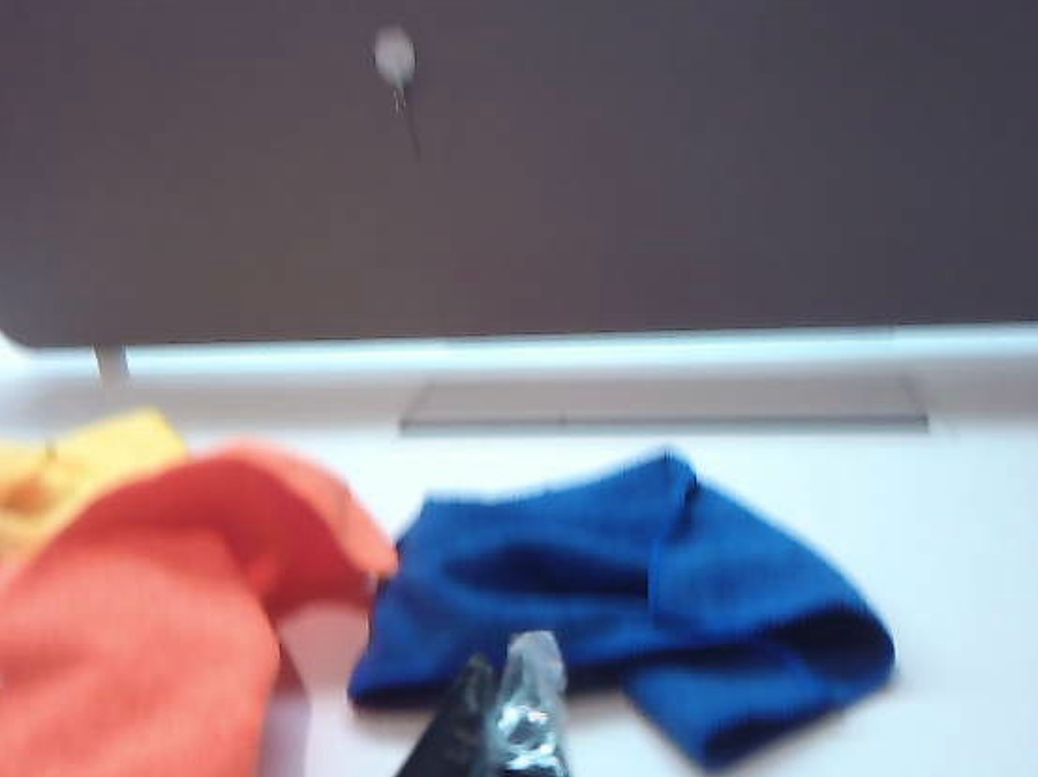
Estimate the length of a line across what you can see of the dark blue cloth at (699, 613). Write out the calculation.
Actual span: about 21.6 cm
Edge pixels: (402, 560), (892, 648)
Apparent span = sqrt((892 - 402)^2 + (648 - 560)^2) = 498 px
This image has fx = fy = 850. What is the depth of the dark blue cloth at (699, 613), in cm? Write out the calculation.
Depth = focal length * actual span / apparent span = 850 * 21.6 / 498 = 36.9 cm
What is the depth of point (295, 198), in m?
0.699
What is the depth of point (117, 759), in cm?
29.0
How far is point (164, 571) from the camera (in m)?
0.372
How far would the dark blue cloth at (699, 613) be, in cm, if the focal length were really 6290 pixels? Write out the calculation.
Depth = focal length * actual span / apparent span = 6290 * 21.6 / 498 = 272.8 cm
